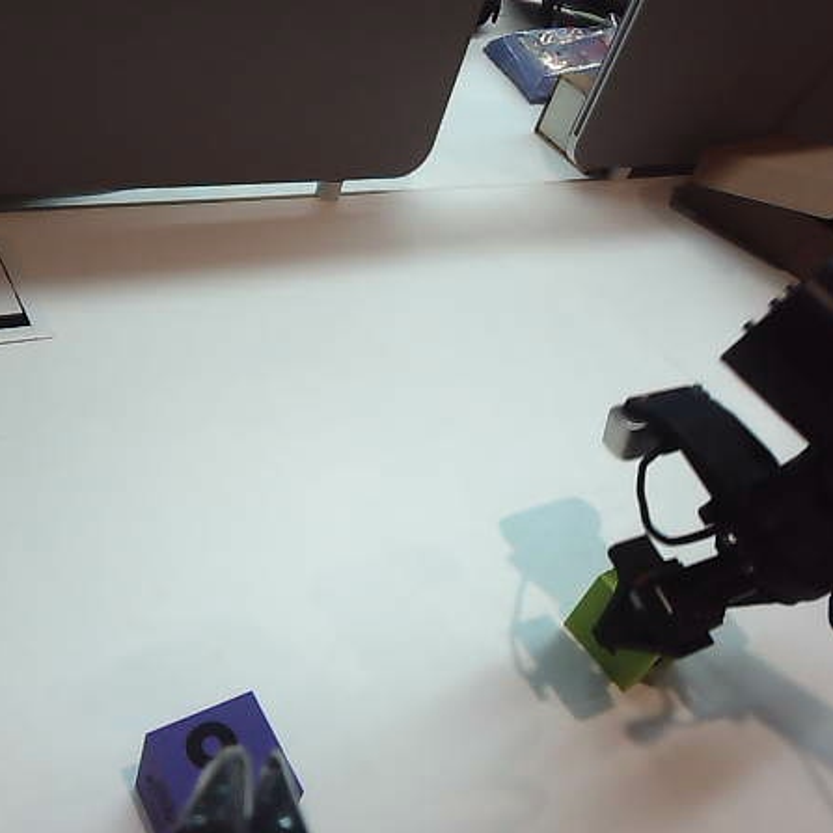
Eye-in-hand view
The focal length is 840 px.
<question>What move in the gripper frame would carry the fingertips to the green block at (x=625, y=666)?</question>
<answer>right by 17.2 cm, down by 26.6 cm, forward by 30.4 cm</answer>
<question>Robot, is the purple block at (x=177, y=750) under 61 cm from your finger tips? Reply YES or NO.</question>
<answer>YES</answer>
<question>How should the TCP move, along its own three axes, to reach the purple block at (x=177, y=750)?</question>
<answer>left by 5.9 cm, down by 20.4 cm, forward by 18.5 cm</answer>
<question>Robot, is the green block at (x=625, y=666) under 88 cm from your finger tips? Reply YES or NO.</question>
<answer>YES</answer>
